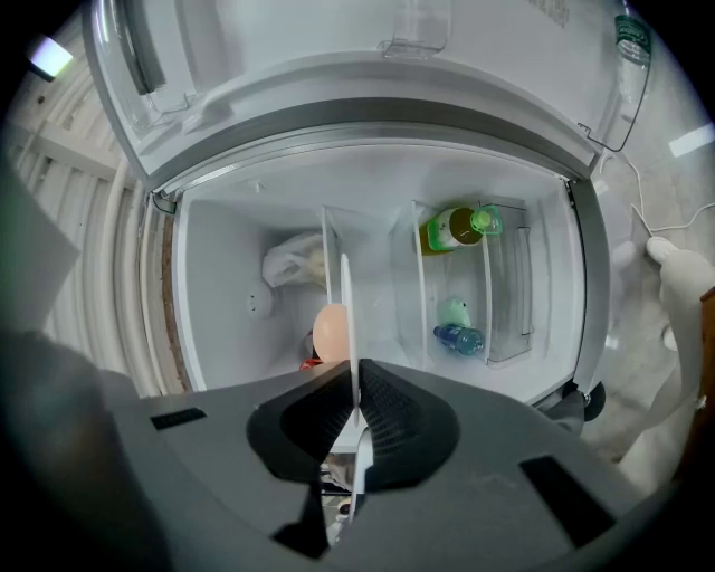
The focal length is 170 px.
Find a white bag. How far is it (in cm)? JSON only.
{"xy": [296, 260], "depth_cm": 44.5}
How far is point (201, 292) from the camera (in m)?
0.238
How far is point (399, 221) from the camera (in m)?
0.478
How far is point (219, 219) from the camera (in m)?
0.270
